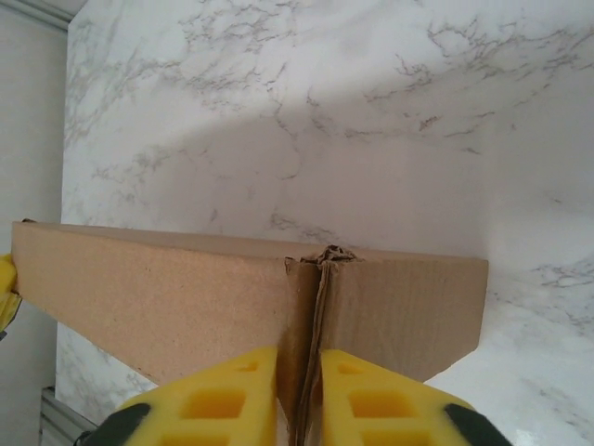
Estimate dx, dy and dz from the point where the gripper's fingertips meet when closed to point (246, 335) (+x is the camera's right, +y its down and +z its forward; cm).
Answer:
(-1.4, -0.6, 0.6)

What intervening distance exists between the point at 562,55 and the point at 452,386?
190 millimetres

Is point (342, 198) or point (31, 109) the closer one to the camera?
point (342, 198)

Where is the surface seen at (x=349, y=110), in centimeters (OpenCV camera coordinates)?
(3.9, -8.6, 27.1)

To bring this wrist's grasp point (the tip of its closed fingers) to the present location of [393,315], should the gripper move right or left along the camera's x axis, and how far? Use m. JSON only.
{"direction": "right", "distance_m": 0.031}

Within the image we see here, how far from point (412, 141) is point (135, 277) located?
0.18m

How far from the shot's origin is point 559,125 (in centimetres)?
18.7

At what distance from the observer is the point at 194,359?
0.380 feet

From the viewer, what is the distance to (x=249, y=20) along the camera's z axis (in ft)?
1.16

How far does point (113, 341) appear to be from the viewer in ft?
0.51

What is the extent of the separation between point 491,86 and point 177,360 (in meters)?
0.21

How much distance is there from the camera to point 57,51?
2.421 feet

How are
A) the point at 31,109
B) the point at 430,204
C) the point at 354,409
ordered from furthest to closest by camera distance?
1. the point at 31,109
2. the point at 430,204
3. the point at 354,409

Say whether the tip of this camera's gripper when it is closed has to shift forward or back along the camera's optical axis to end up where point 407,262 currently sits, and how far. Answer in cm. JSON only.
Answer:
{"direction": "forward", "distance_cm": 2.8}

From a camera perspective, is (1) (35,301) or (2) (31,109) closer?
(1) (35,301)

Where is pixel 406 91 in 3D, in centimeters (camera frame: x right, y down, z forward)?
(7.3, -9.0, 24.3)

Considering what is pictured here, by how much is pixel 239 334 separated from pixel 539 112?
0.19m

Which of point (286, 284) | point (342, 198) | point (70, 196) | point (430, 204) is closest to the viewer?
point (286, 284)

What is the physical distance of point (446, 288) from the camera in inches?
6.06

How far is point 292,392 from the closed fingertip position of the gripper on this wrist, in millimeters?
6

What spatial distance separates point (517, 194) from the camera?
197 mm

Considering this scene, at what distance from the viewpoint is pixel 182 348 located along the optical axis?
4.75 inches

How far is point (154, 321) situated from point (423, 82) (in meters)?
0.21

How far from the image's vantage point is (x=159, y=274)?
0.422ft

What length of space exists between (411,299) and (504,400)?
0.12 m

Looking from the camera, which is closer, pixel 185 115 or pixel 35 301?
pixel 35 301

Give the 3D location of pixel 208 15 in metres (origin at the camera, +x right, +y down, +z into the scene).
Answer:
(-0.097, -0.232, 0.399)
